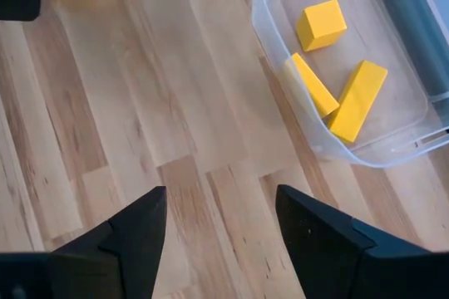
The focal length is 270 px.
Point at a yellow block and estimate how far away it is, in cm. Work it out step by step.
Location: (368, 75)
Endpoints: (342, 94), (370, 108)
Apparent span = sqrt((370 - 342)^2 + (108 - 94)^2) = 31 px
Actual span ≈ 2.8 cm
Distance = focal length * actual span / apparent span = 270 * 2.8 / 31 = 24.4 cm
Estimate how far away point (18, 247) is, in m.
0.27
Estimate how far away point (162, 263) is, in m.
0.26
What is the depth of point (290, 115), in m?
0.27
